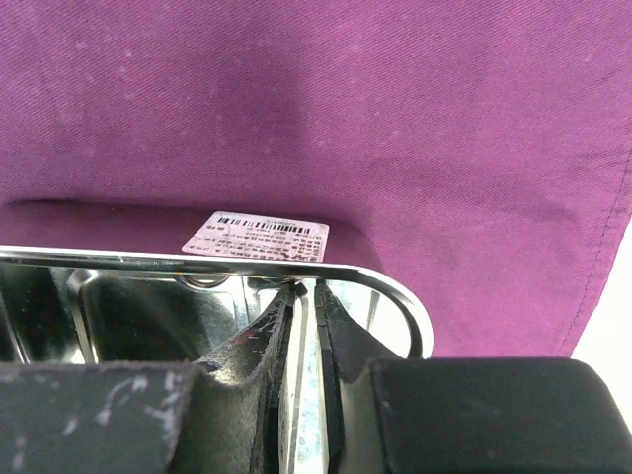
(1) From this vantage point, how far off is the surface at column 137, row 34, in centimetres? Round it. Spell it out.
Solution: eleven centimetres
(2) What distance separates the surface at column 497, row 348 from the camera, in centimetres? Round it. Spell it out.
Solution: seventeen centimetres
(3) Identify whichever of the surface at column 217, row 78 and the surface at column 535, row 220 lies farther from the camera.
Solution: the surface at column 535, row 220
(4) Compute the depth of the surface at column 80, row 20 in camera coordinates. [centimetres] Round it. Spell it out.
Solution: ten centimetres
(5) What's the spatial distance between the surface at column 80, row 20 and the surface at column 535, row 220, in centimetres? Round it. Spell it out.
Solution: sixteen centimetres
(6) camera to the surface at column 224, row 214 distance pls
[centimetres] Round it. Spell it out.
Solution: thirteen centimetres
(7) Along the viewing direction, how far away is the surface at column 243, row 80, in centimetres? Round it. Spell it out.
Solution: eleven centimetres
